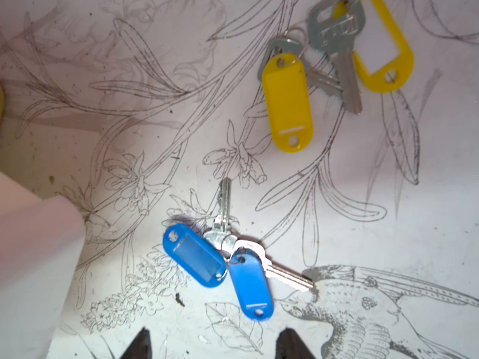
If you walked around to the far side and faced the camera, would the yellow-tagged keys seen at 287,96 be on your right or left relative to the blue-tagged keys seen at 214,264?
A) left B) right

A

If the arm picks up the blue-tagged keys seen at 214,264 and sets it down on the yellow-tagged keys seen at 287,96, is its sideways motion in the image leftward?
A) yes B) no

B

